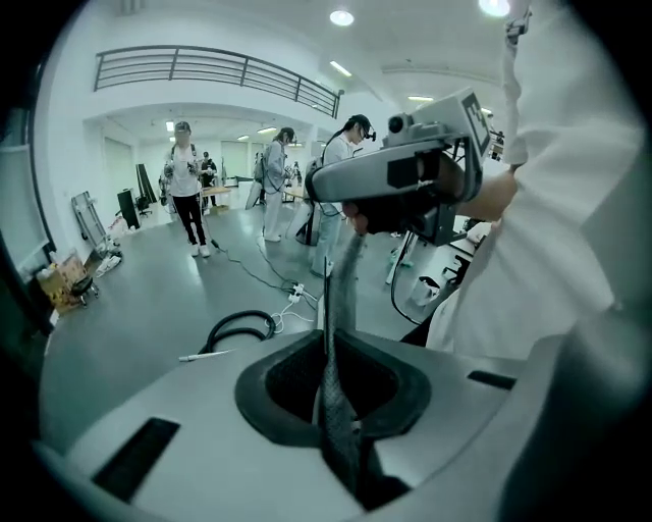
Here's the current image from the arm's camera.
<question>Camera-to-point (256, 195) range? Round it.</question>
<answer>190 cm</answer>
<question>How far away does point (199, 297) sit from the point where this was shot? Round it.</question>
<answer>116 cm</answer>
<question>Range to point (294, 283)? Round it.</question>
<answer>149 cm</answer>
<question>is point (371, 325) behind point (392, 241) depth-wise</question>
<answer>no</answer>
